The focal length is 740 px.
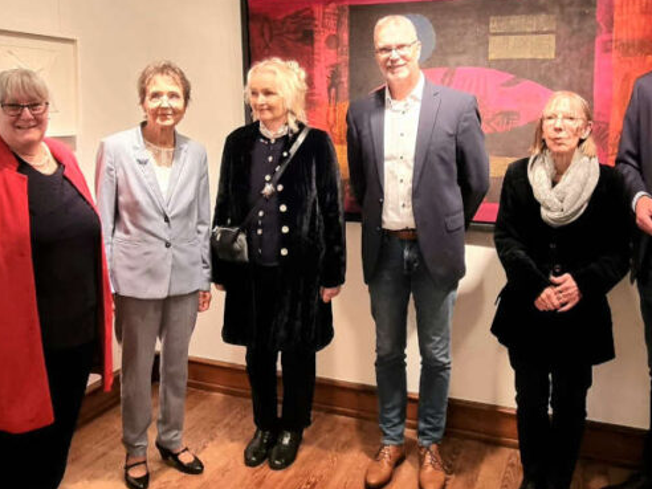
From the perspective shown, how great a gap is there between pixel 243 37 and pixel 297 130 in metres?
0.79

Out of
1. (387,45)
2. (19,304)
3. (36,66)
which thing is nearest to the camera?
(19,304)

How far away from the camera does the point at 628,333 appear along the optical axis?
9.18ft

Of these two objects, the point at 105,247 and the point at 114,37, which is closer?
the point at 105,247

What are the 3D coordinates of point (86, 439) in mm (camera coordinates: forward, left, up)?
(3173, 1020, -833)

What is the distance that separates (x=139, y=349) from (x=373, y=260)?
897 millimetres

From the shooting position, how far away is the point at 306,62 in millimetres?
3176

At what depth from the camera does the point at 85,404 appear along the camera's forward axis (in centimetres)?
332

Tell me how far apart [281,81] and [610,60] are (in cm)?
119

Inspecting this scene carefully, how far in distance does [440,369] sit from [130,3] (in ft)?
7.12

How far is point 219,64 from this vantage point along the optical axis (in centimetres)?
342

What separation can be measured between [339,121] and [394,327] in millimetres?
963

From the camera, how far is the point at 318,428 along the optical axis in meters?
3.26

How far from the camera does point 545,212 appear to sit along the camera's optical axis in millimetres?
2311

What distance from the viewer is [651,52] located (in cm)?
260

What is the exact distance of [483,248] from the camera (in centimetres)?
298

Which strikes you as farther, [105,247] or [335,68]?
[335,68]

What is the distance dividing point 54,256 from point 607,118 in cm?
196

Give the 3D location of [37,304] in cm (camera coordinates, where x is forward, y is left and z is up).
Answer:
(215, 82, -17)

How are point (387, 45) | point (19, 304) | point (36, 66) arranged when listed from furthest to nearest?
point (36, 66) → point (387, 45) → point (19, 304)

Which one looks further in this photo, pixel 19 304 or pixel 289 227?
pixel 289 227

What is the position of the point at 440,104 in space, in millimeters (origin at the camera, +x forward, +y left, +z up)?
(2539, -394, 481)

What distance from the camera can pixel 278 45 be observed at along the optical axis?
3221mm
